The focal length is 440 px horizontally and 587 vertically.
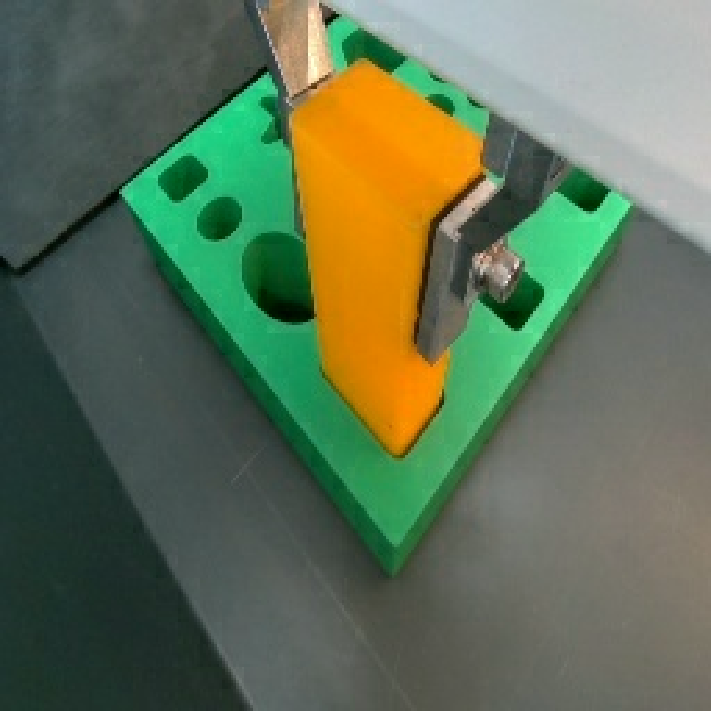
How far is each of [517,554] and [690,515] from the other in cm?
8.8

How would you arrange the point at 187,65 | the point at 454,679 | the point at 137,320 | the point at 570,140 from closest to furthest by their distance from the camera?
the point at 570,140
the point at 454,679
the point at 137,320
the point at 187,65

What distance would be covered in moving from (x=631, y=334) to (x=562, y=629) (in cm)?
13.9

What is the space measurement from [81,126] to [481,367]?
1.029ft

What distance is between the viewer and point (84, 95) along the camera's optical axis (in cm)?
31.8

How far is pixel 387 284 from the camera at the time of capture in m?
0.13

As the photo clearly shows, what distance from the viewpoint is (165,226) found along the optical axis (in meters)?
0.25

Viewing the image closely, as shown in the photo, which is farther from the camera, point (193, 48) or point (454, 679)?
point (193, 48)

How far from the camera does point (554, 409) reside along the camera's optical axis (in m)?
0.24

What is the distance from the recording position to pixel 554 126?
66 mm

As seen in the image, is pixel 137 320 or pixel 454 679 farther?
pixel 137 320

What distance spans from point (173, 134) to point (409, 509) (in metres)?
0.30

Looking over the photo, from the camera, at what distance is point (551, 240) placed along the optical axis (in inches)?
8.95

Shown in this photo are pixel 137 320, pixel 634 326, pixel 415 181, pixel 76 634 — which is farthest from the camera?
pixel 137 320

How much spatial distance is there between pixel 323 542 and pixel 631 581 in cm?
14.8

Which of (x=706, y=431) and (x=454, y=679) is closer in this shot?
(x=454, y=679)

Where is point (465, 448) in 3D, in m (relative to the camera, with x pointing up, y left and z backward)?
(-0.029, -0.050, -0.185)

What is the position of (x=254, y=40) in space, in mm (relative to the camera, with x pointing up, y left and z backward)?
(209, 81, -378)

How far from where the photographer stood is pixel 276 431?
24.7cm

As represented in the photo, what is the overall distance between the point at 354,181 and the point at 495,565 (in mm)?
161

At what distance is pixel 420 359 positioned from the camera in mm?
155

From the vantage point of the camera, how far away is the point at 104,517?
20.6 centimetres

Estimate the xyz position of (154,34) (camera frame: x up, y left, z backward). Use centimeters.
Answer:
(19.1, 15.1, -33.8)
